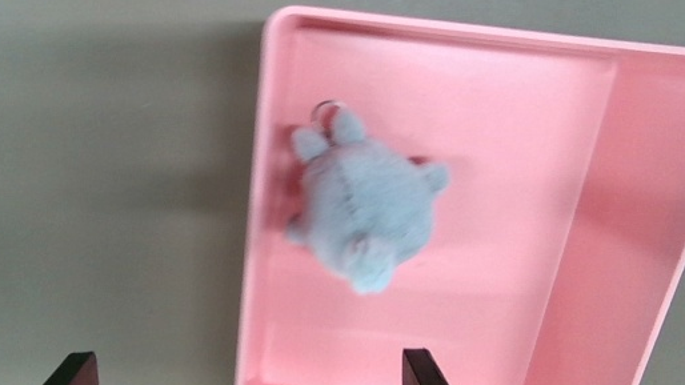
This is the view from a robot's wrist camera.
Question: What lateral correction lines the TCP up with the pink bin near (572,139), in centimeters?
Answer: Lining my fingers up with the pink bin near (572,139) takes a sideways move of 21.4cm right.

Question: How far do the arm's fingertips sit from the pale blue-grey plush toy near (365,219), in centimeters?
Answer: Distance from the fingertips to the pale blue-grey plush toy near (365,219): 16.2cm.

Question: how much further does the gripper need to advance to be level with the pink bin near (572,139)
Measure in centimeters.
Answer: To be level with the pink bin near (572,139), the gripper must still advance 20.1cm.

